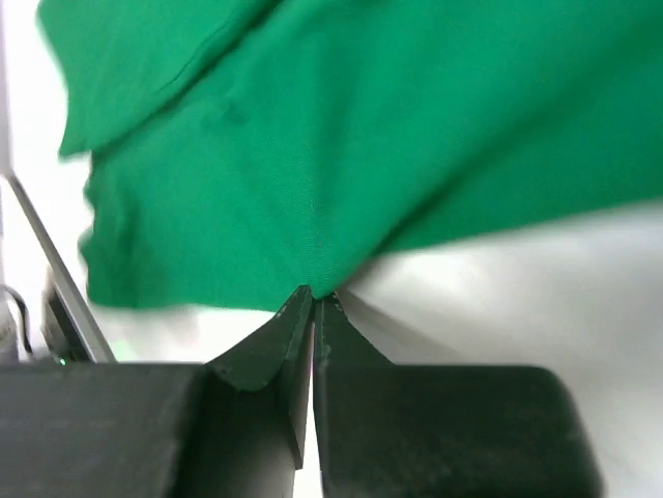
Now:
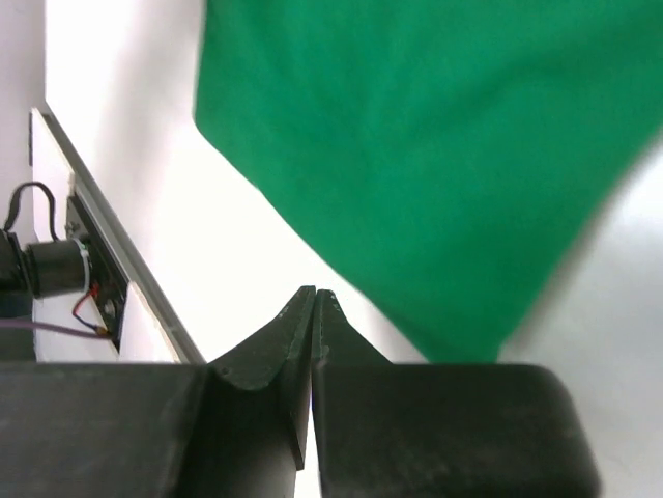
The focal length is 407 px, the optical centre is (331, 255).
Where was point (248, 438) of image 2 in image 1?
on the gripper
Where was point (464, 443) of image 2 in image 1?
on the gripper
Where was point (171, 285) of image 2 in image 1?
hidden
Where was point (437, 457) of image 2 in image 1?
on the gripper
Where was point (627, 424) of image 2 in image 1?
out of view
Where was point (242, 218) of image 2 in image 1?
hidden
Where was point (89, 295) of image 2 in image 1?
hidden
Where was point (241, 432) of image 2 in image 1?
on the gripper
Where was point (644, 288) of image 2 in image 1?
out of view
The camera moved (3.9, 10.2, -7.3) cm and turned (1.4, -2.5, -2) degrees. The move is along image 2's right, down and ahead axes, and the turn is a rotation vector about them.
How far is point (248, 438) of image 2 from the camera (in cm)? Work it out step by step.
Same point in image 1: it moves with the camera, so can't triangulate
Estimated depth ≈ 5.5 cm
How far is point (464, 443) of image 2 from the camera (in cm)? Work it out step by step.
Same point in image 1: it moves with the camera, so can't triangulate
Estimated depth ≈ 3.1 cm
